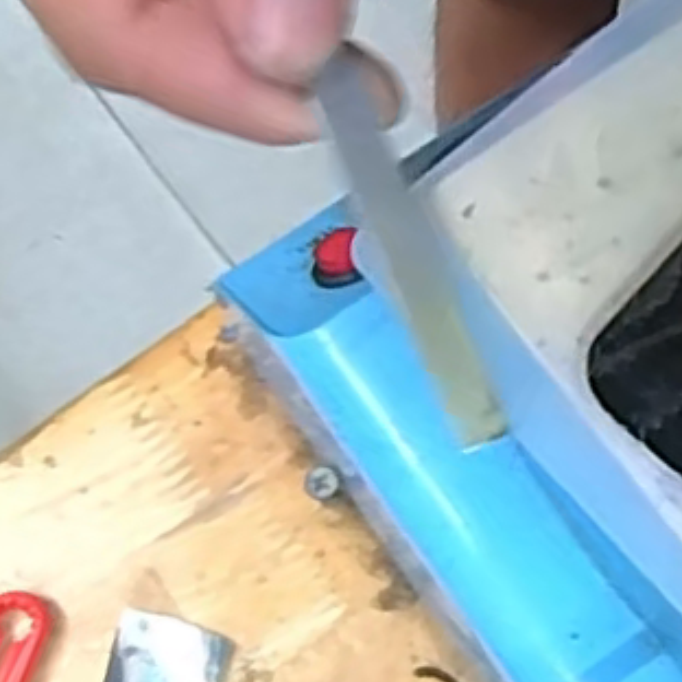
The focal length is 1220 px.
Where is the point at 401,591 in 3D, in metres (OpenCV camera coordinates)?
(0.016, 0.066, 0.316)

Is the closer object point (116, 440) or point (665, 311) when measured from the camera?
point (665, 311)

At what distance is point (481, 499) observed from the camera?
0.790 feet

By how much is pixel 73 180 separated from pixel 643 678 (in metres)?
0.997

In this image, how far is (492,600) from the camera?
23.6 cm

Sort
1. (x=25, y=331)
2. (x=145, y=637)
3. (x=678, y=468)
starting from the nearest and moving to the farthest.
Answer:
1. (x=678, y=468)
2. (x=145, y=637)
3. (x=25, y=331)

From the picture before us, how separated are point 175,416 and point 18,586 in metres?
0.061

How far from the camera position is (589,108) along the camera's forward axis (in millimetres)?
208

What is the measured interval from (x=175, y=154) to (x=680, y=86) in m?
0.988

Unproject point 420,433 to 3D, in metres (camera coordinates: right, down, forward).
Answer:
(0.016, 0.019, 0.247)

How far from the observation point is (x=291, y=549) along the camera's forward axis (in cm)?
32.1

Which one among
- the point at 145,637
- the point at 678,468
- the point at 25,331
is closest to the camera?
the point at 678,468

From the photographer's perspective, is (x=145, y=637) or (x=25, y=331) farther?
(x=25, y=331)

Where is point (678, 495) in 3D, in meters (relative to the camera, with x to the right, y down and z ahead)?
(0.052, 0.024, 0.185)

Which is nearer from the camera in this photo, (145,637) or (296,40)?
(296,40)

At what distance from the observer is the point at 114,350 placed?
1107 millimetres

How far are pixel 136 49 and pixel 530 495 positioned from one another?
0.114 meters

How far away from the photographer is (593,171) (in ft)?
0.670

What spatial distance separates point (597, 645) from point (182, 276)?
932 mm

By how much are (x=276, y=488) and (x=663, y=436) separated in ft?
0.519

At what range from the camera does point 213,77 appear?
0.187 meters

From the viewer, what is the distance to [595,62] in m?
0.210

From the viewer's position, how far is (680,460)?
185 mm
